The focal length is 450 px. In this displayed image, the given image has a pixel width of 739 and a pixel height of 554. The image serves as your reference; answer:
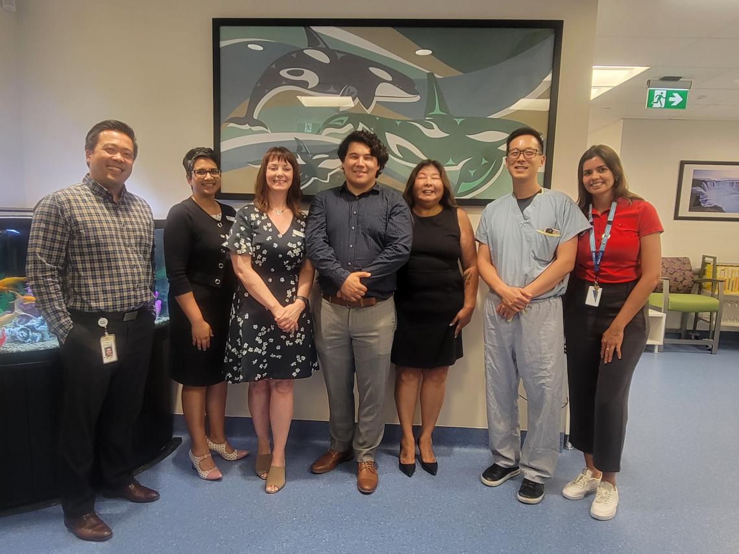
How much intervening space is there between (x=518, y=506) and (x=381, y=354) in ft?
3.14

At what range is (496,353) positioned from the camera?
222cm

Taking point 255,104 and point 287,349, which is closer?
point 287,349

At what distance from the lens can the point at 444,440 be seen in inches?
107

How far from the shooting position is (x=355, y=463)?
246cm

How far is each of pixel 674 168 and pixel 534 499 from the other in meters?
5.40

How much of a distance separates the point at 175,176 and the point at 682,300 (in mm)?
5326

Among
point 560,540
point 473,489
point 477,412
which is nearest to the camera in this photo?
point 560,540

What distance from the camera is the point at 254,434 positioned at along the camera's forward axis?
278cm

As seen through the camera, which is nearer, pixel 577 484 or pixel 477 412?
pixel 577 484

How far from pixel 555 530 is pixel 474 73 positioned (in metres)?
2.27

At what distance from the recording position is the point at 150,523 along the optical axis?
77.1 inches

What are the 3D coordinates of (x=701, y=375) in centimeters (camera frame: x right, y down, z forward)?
(308, 91, 419)

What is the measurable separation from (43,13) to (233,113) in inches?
47.8

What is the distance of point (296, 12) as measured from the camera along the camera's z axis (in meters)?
2.51

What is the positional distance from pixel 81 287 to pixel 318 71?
5.29 feet

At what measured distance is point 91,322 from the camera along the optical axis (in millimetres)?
1804

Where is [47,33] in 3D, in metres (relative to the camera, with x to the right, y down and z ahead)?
(-1.83, -1.38, 2.59)

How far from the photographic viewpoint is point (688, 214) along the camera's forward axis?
19.1 feet

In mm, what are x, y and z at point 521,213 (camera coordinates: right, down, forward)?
(717, -302, 2136)

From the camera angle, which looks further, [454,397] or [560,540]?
[454,397]

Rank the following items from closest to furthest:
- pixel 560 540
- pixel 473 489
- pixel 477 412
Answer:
pixel 560 540 → pixel 473 489 → pixel 477 412

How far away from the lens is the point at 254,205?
7.00 ft
